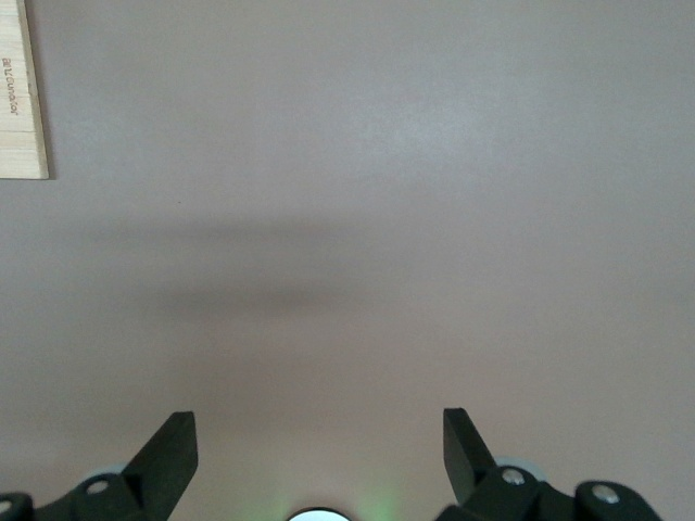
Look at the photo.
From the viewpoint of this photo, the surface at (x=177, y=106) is 22.6 inches away.
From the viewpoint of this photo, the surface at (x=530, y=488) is 3.9 inches away.
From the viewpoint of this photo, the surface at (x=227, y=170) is 23.4 inches away.
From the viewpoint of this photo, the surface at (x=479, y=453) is 4.6 inches away.
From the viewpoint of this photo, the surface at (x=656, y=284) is 24.4 inches away.
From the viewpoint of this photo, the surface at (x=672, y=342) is 25.1 inches away.
